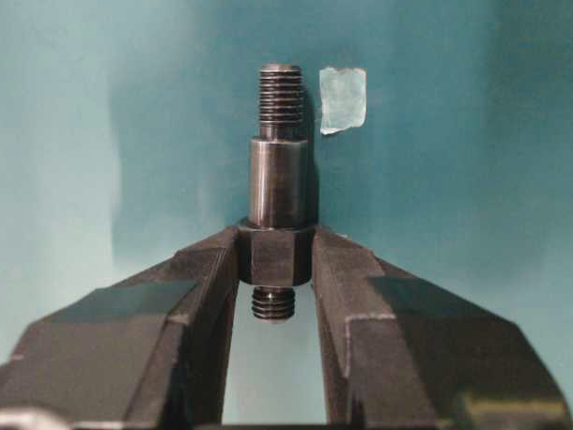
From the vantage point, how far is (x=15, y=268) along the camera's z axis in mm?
172

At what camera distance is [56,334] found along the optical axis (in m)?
0.080

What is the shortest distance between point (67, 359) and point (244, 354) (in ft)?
0.352

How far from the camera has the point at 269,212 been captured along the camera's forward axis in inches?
6.29

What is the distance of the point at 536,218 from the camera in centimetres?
16.3

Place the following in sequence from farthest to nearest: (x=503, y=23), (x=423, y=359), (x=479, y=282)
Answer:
1. (x=479, y=282)
2. (x=503, y=23)
3. (x=423, y=359)

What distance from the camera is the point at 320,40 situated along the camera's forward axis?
0.150 m

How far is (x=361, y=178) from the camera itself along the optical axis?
160 millimetres

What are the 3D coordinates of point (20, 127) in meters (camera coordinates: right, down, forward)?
(-0.069, -0.023, 0.159)

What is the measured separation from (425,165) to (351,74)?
30 mm

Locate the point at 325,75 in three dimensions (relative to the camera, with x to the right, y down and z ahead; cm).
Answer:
(1.0, -3.5, 15.2)

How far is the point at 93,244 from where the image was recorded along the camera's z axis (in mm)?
169

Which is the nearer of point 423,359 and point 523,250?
point 423,359

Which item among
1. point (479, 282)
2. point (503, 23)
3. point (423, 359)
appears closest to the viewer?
point (423, 359)

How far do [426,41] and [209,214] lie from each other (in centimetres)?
7.1

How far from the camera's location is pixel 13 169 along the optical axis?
0.163 metres

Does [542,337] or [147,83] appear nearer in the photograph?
[147,83]

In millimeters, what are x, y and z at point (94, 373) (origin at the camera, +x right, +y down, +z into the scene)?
(-22, 18, 70)

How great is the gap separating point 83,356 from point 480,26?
121 mm

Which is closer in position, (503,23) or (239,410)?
(503,23)

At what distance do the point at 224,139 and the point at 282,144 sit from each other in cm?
1.5

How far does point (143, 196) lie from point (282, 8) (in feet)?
0.198

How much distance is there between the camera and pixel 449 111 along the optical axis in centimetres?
15.5
